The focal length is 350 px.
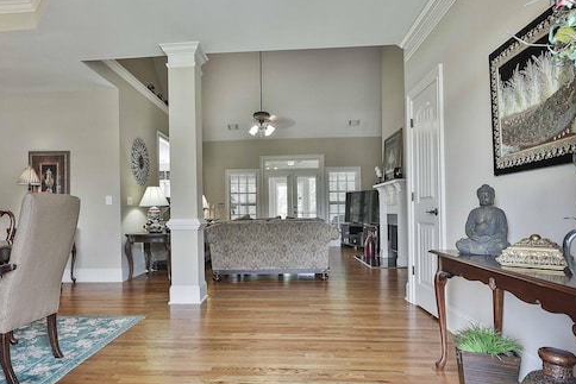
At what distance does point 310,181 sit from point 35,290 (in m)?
7.17

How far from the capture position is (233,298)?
11.8ft

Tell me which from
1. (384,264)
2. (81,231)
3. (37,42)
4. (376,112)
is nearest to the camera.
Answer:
(37,42)

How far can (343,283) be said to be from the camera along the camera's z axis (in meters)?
4.38

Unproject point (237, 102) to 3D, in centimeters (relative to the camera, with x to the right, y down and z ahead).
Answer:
(-119, -202, 802)

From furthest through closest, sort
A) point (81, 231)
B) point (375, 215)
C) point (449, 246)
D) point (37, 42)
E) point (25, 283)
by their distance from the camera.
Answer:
point (375, 215) > point (81, 231) > point (37, 42) > point (449, 246) > point (25, 283)

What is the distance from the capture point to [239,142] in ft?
28.4

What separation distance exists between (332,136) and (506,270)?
24.2ft

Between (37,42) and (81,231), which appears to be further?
(81,231)

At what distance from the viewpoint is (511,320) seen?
80.1 inches

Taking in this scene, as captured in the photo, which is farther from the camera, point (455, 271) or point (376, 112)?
point (376, 112)

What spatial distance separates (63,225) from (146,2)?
1.88 metres

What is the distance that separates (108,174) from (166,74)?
3.18 meters

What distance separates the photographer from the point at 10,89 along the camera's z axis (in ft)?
14.4

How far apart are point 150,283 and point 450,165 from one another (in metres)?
3.69

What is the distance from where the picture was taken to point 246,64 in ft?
25.0

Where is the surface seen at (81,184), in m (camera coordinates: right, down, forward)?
(-2.81, -0.09, 4.51)

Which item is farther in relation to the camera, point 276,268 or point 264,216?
point 264,216

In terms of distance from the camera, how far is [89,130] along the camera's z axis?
4.55 m

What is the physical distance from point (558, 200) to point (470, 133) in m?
0.92

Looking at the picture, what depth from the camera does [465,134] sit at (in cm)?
257

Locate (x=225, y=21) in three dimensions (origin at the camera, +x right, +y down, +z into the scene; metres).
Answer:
(-0.56, -1.48, 3.10)

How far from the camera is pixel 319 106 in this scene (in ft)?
26.7
